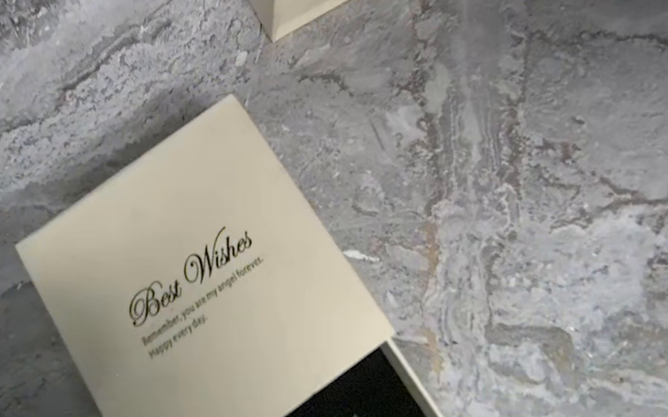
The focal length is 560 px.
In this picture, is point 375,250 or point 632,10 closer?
point 375,250

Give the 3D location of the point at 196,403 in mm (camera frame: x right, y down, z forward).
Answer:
(-38, 49, 148)

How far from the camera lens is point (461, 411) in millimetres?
193

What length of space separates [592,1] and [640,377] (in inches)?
4.76

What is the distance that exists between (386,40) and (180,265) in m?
0.113

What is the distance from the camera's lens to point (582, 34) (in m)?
0.224

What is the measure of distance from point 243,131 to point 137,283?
0.170ft

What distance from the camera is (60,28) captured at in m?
0.198

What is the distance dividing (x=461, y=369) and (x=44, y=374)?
0.452ft

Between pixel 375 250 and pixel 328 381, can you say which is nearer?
pixel 328 381

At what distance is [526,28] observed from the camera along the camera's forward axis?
22.2 centimetres

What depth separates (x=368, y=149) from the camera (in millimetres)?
205

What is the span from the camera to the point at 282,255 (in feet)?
0.521

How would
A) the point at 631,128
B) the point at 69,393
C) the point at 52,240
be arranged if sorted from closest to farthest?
the point at 52,240 < the point at 69,393 < the point at 631,128

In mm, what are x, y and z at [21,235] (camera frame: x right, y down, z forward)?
(-113, 10, 182)

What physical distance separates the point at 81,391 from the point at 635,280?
0.602ft

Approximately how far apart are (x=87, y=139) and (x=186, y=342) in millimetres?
88

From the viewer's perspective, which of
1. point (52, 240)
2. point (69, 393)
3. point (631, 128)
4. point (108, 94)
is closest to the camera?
point (52, 240)

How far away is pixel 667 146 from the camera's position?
0.219 metres

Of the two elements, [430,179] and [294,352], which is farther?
[430,179]

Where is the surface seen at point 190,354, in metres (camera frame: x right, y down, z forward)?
(-0.040, 0.038, 0.150)

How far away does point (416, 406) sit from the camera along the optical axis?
16.8 centimetres

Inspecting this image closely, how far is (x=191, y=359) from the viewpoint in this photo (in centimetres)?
15.0
